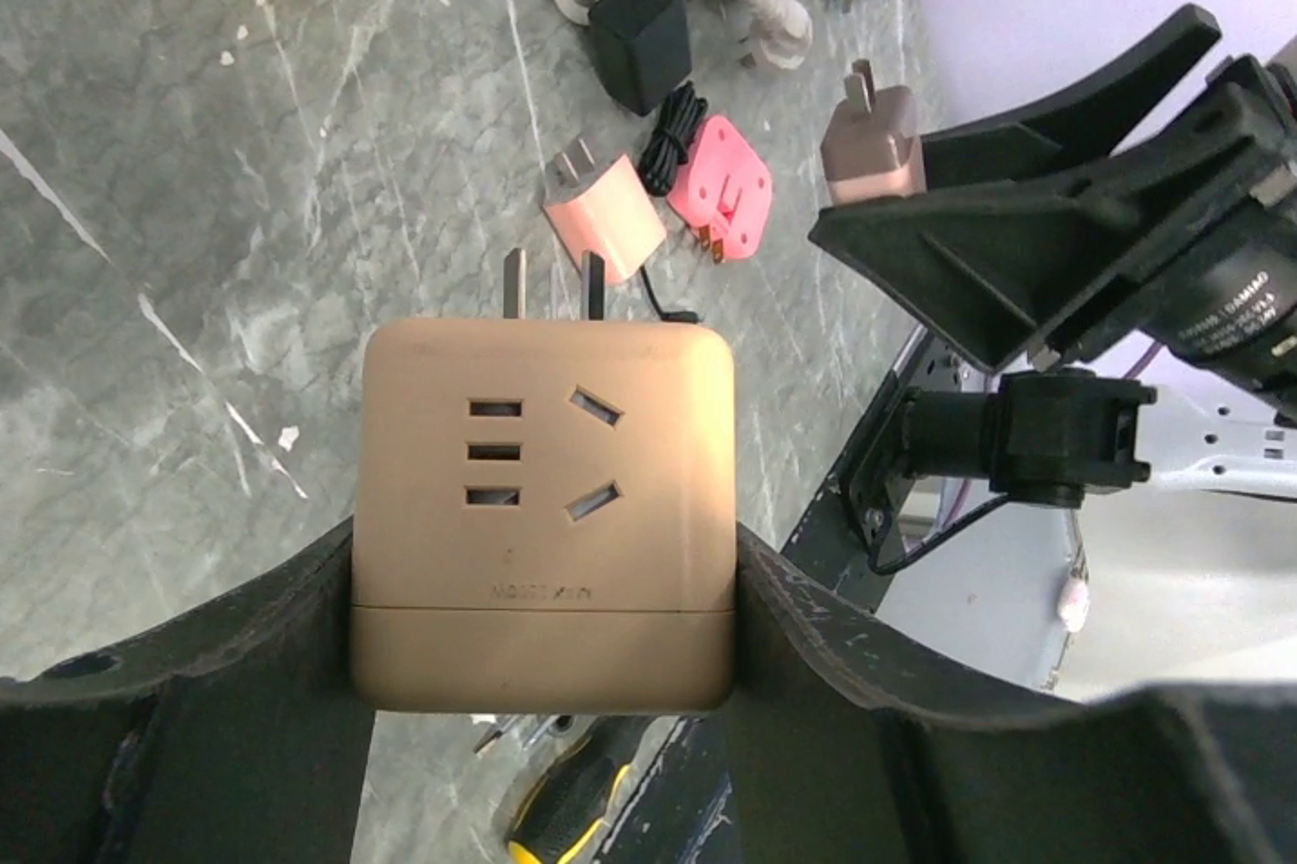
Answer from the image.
How wide does the plug seen at (544, 547) measure? Round it. Reply in plain English.

0.05 m or so.

Can you tell how far the pink adapter is from the camera? Round it. Reply in plain English.

It's roughly 0.40 m from the lens.

Distance, the pink adapter seen at (721, 198) to the plug seen at (544, 547)? Round it. Reply in plain English.

I'd say 0.33 m.

